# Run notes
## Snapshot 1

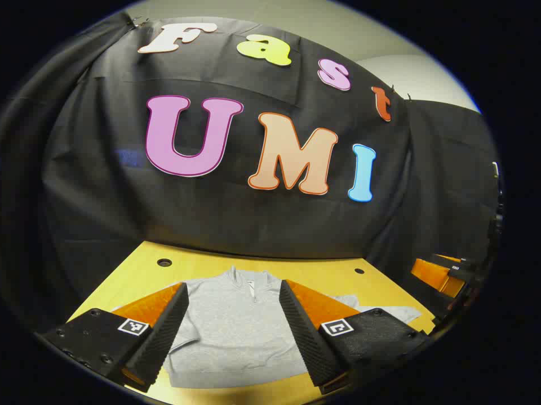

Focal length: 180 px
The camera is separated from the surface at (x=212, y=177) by 51 centimeters.
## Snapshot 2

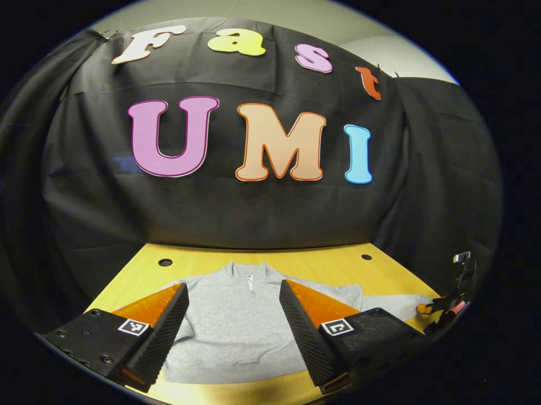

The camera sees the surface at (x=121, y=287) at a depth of 30 centimeters.
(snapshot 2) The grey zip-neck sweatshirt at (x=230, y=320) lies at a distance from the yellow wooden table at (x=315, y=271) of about 36 centimeters.
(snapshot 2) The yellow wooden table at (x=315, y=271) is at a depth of 58 centimeters.
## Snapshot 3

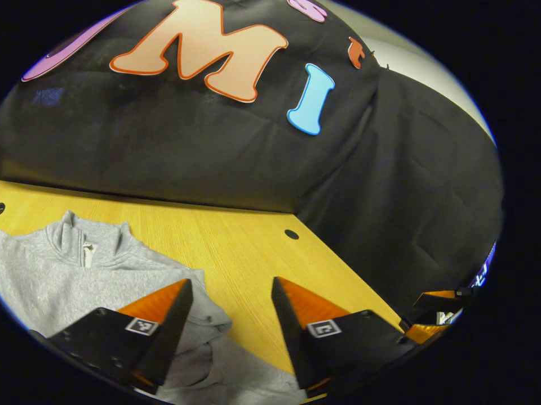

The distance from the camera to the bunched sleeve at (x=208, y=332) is 17 centimeters.
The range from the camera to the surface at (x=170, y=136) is 30 centimeters.
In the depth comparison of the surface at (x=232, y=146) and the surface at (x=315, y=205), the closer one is the surface at (x=232, y=146).
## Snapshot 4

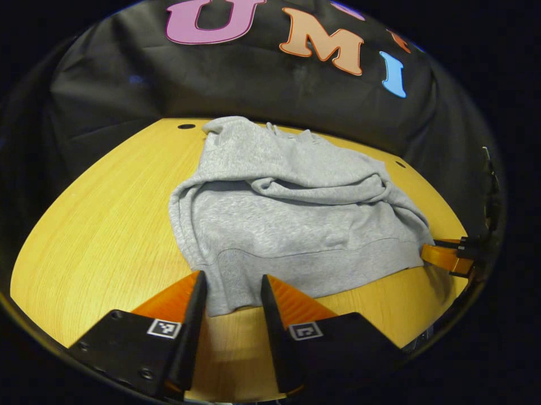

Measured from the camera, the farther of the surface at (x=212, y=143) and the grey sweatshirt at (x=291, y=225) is the surface at (x=212, y=143).
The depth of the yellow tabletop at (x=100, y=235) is 13 centimeters.
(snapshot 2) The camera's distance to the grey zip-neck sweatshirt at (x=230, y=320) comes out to 32 centimeters.
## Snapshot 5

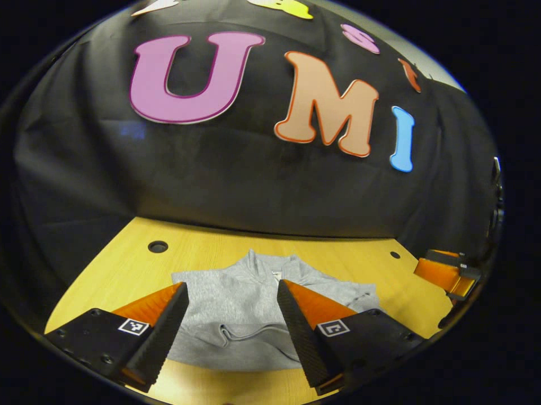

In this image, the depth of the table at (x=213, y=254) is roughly 40 centimeters.
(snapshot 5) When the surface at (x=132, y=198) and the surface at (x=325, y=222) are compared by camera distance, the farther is the surface at (x=325, y=222).
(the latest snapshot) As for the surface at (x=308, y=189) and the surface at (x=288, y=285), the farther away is the surface at (x=308, y=189).
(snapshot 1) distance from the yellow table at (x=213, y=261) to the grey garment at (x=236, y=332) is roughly 33 centimeters
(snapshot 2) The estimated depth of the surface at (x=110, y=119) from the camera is 35 centimeters.
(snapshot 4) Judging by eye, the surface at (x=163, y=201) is 19 centimeters from the camera.
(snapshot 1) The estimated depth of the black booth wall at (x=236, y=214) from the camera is 58 centimeters.
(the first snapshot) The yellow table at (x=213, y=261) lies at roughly 57 centimeters from the camera.
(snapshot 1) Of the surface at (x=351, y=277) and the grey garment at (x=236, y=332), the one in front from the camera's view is the grey garment at (x=236, y=332).
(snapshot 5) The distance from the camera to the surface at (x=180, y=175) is 39 centimeters.
